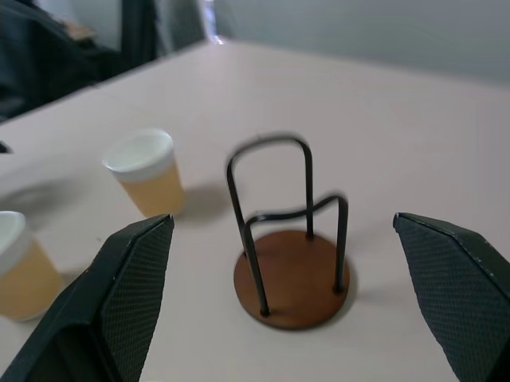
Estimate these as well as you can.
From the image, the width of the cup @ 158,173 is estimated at 2.6 in.
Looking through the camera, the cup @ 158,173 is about 13.2 in away.
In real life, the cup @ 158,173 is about 4.1 in long.
